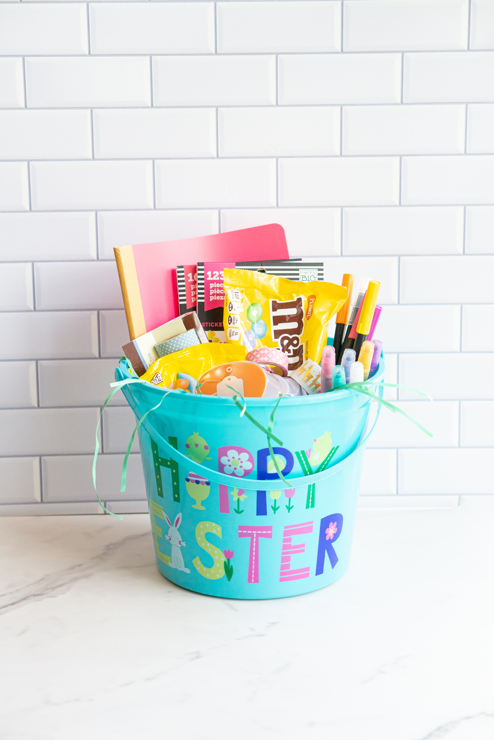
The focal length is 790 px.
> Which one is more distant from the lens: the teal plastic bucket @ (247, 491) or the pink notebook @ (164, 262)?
The pink notebook is further.
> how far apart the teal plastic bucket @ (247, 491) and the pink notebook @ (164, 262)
Around 22.9 cm.
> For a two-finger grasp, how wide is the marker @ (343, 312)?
The marker @ (343, 312): about 1.0 cm.
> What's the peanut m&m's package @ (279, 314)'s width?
My estimate is 9.1 cm.
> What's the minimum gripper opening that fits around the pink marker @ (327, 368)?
0.9 cm wide.
